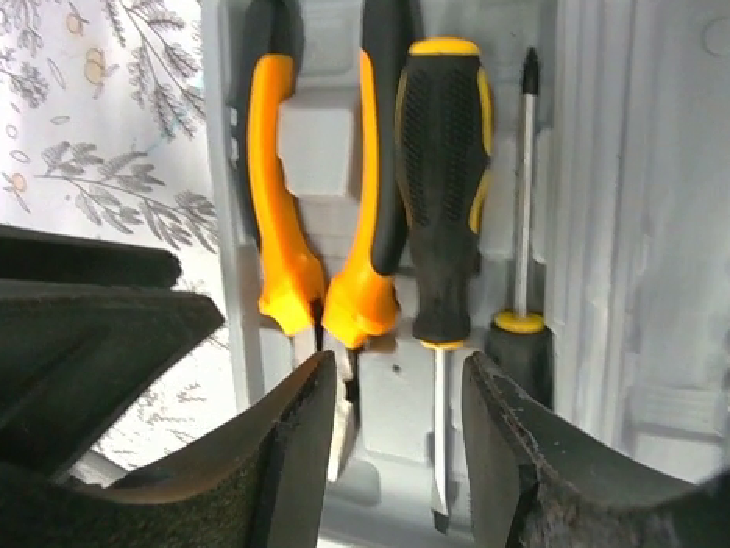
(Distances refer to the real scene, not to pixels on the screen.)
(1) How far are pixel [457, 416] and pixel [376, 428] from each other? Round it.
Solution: That's roughly 3 centimetres.
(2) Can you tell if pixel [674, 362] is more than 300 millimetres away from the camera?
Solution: no
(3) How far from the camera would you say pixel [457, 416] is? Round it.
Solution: Roughly 19 centimetres.
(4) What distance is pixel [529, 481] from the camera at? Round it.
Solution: I'd say 7 centimetres.
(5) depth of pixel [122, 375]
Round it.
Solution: Depth: 18 centimetres.
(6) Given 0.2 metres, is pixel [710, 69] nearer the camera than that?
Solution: yes
